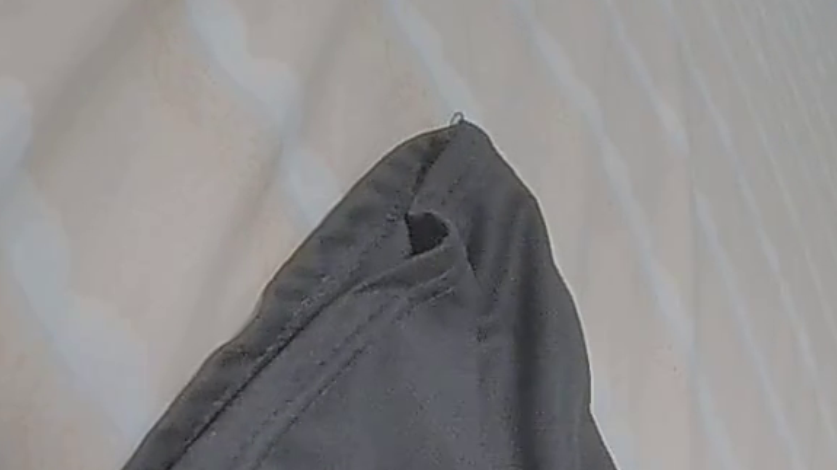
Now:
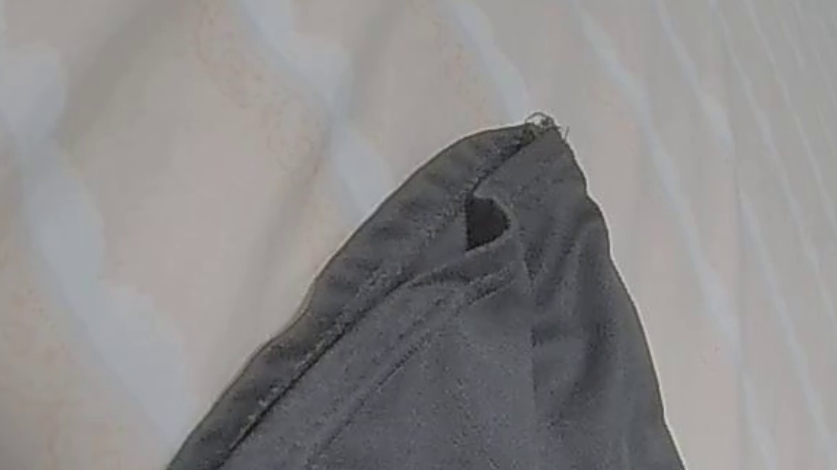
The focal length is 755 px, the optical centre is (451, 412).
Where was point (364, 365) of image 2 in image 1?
[311, 368]
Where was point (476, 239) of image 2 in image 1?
[419, 245]
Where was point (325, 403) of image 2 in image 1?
[274, 404]
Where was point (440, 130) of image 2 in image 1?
[384, 139]
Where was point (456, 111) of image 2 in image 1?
[402, 123]
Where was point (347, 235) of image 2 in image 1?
[297, 246]
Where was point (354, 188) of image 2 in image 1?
[304, 202]
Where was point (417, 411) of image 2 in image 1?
[362, 409]
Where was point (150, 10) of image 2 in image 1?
[110, 41]
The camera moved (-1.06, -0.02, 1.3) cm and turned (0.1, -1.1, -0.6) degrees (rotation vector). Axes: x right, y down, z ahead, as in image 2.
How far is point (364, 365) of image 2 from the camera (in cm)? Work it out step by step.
In image 1: (311, 368)
Lens distortion: small
With the camera's turn undone = (311, 368) rotated by (-0.1, 1.1, 0.6) degrees = (326, 368)
Shift in x = 326 - 364 = -38 px
Pixels from centre = 326 - 451 = -125 px
Depth = (focal length * move right - pixels from centre * move ahead) / shift = (755 * (-1.06) - (-125) * 1.3) / (-38) = (-800.3 - (-162.5)) / (-38) = -637.8 / (-38) = 16.8 cm
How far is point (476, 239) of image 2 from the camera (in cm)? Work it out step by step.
In image 1: (419, 245)
Lens distortion: small
With the camera's turn undone = (419, 245) rotated by (-0.1, 1.1, 0.6) degrees = (435, 246)
Shift in x = 435 - 476 = -41 px
Pixels from centre = 435 - 451 = -16 px
Depth = (focal length * move right - pixels from centre * move ahead) / shift = (755 * (-1.06) - (-16) * 1.3) / (-41) = (-800.3 - (-20.8)) / (-41) = -779.5 / (-41) = 19.0 cm
